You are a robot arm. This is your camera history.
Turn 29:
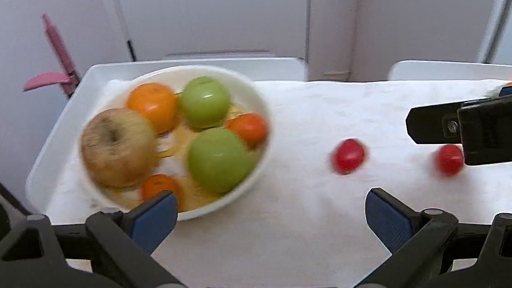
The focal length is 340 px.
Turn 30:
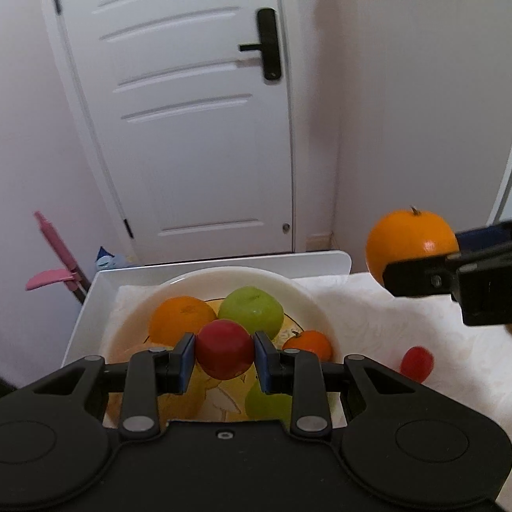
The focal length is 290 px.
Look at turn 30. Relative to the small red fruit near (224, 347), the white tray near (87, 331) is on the left in the image.
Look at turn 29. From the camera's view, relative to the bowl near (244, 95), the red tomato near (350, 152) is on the right.
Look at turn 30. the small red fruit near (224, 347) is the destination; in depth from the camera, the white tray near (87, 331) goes closer
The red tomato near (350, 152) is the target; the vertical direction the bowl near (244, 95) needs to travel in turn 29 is down.
